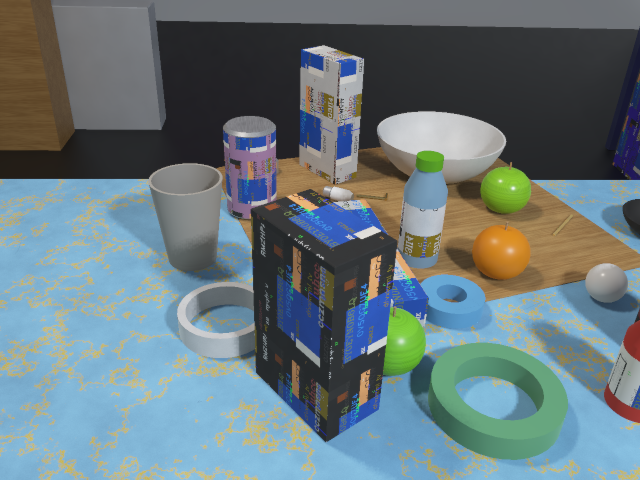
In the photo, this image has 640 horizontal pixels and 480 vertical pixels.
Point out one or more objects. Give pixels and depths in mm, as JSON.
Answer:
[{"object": "bowl", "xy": [442, 139], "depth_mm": 1010}]

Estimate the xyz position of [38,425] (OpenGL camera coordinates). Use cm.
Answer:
(-23.4, -15.4, -51.7)

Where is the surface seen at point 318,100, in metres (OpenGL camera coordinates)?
(-0.002, 0.198, -0.881)

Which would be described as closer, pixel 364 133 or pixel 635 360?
pixel 635 360

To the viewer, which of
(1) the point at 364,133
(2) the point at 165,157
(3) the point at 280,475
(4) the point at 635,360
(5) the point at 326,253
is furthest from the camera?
(1) the point at 364,133

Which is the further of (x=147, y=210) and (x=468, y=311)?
(x=147, y=210)

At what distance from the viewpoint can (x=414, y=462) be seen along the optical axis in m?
0.496

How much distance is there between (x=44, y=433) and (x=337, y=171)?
0.534 m

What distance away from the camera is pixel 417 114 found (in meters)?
1.006

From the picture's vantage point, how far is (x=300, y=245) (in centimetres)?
44.5

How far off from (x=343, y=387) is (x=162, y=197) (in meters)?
0.298

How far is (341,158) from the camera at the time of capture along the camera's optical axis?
35.33 inches

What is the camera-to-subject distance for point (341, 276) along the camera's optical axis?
428 mm

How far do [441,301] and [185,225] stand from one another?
28.5 centimetres

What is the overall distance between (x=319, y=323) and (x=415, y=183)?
28.2 cm

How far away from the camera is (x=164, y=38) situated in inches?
174.91

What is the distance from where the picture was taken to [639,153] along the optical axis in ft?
8.398

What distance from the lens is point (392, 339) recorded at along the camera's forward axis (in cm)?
54.5
